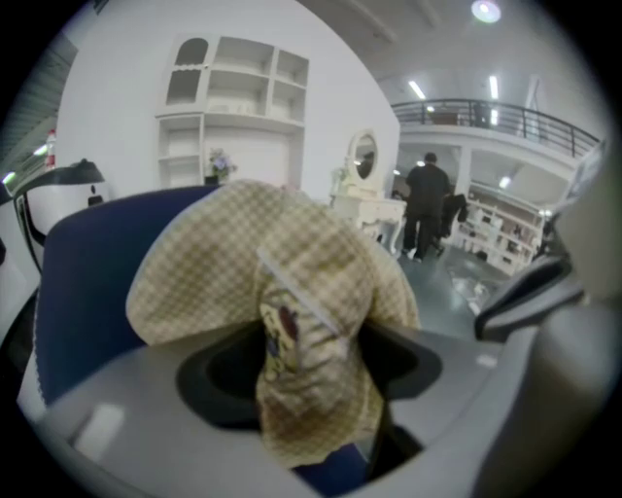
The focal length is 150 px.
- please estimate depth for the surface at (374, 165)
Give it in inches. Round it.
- Relative to the camera, the surface at (374, 165) sits at a depth of 65 inches.
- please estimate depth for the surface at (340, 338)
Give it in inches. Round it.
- Relative to the camera, the surface at (340, 338) sits at a depth of 3 inches.
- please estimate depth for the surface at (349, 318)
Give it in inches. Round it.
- Relative to the camera, the surface at (349, 318) sits at a depth of 3 inches.
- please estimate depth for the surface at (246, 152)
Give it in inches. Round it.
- Relative to the camera, the surface at (246, 152) sits at a depth of 36 inches.
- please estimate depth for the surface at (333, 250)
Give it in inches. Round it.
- Relative to the camera, the surface at (333, 250) sits at a depth of 3 inches.
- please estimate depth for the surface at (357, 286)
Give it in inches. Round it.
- Relative to the camera, the surface at (357, 286) sits at a depth of 3 inches.
